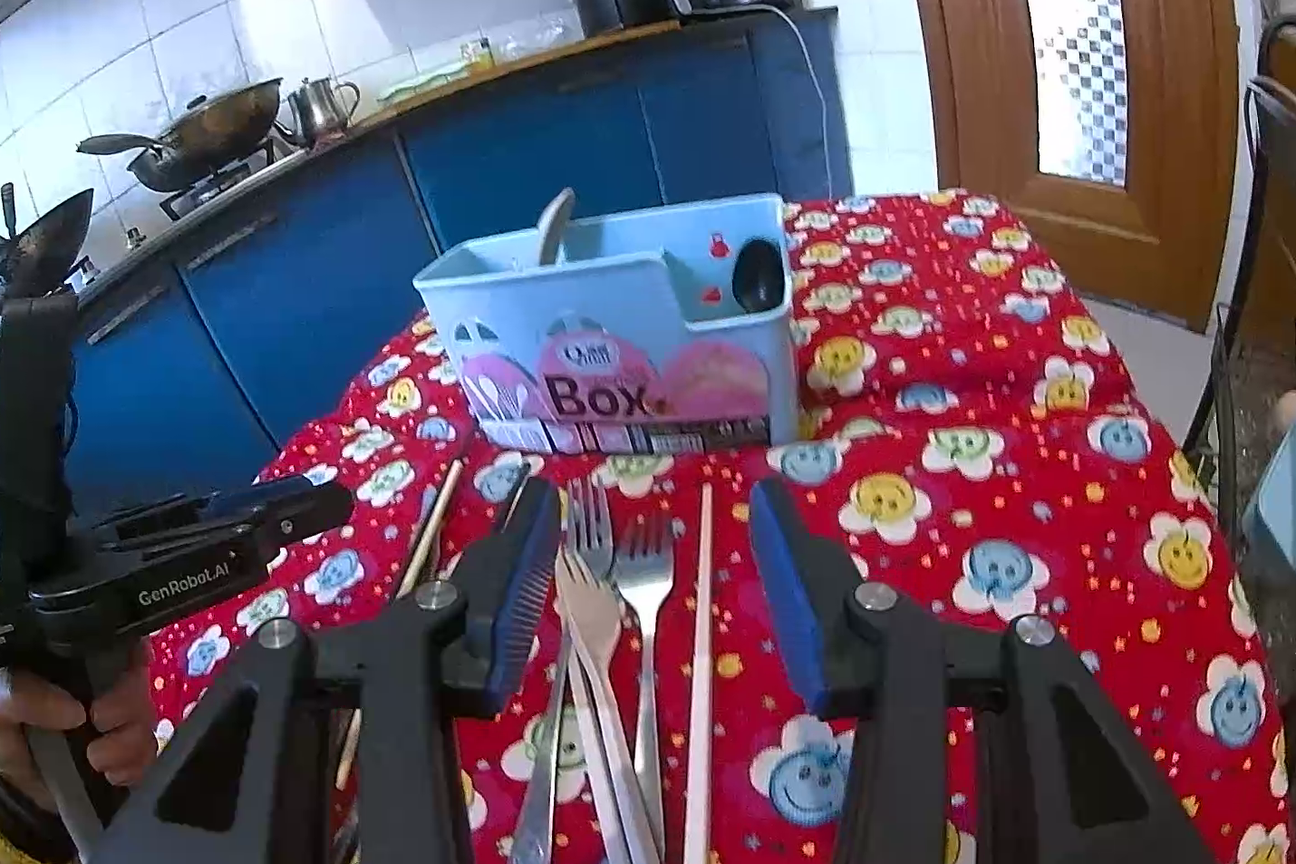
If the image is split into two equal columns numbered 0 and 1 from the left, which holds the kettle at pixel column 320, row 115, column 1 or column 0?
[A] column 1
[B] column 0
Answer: [B]
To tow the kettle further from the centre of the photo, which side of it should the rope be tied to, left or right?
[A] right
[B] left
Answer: [B]
